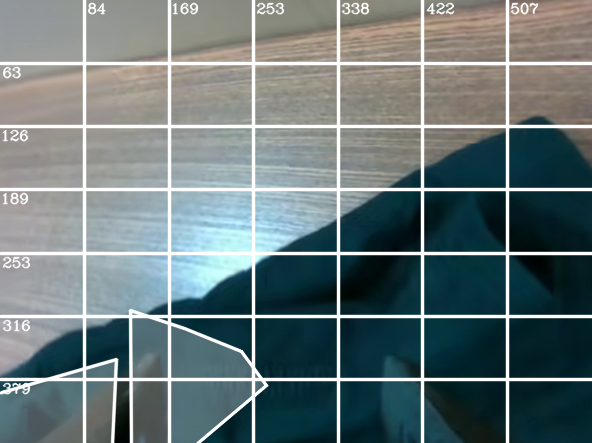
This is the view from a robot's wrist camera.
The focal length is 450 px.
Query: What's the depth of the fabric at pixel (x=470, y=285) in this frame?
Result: 179mm.
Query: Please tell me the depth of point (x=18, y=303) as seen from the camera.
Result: 354mm.
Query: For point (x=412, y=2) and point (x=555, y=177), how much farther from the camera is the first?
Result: 71mm.
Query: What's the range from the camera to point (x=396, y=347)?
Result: 186mm.
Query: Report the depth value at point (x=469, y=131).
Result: 230mm.
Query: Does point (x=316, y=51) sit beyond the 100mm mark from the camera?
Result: Yes.
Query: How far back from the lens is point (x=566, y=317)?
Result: 175mm.
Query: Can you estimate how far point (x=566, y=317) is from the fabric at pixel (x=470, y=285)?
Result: 37mm.
